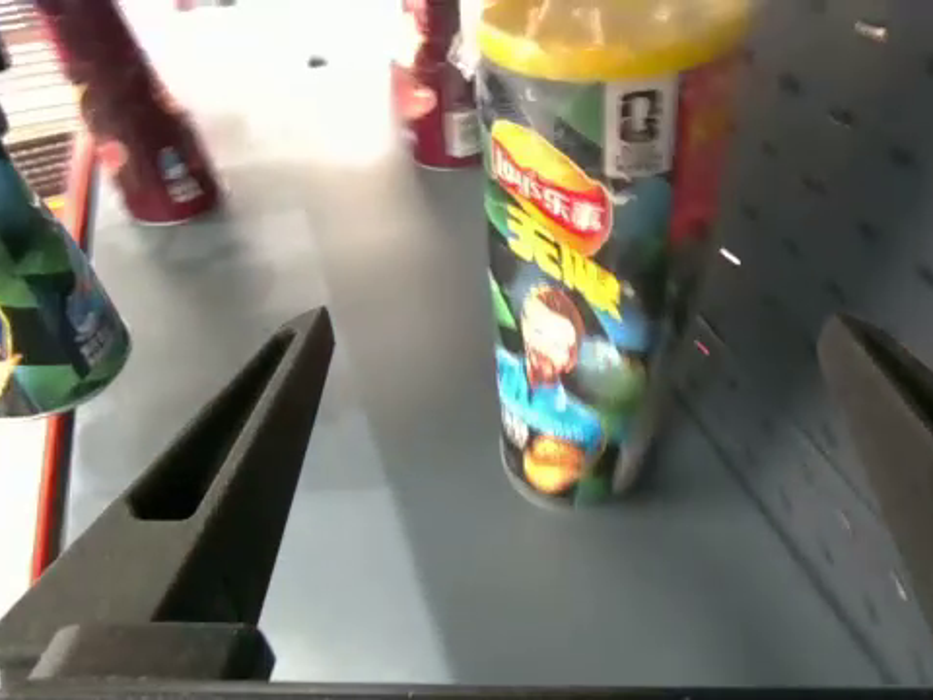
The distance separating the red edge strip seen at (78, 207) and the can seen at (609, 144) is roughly 43.7 centimetres.
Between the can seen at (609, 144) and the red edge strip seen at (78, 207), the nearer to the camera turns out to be the can.
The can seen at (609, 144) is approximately 7.2 centimetres in width.
